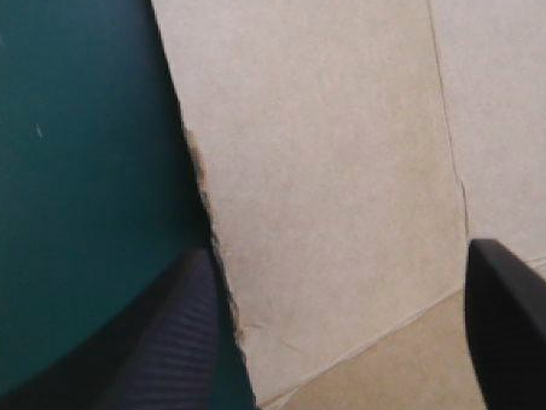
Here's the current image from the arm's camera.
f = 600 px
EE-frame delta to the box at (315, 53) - 0.7 cm left, 2.4 cm up and 10.1 cm forward
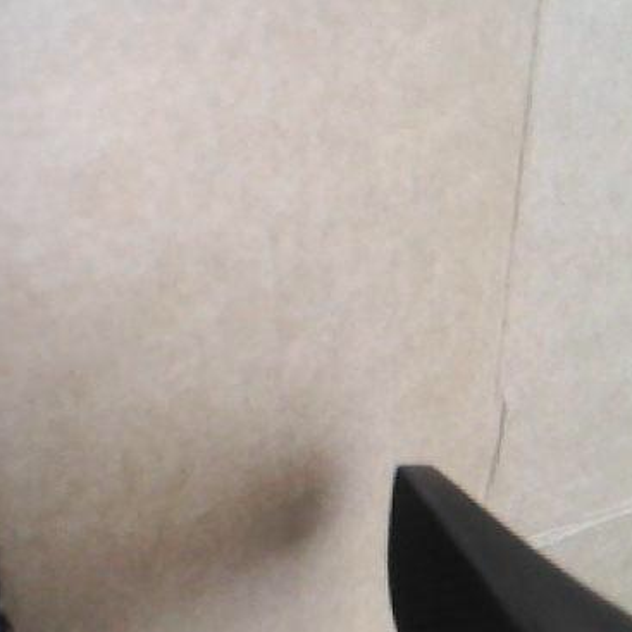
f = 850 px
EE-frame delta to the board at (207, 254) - 0.1 cm left, 4.0 cm up and 0.5 cm forward
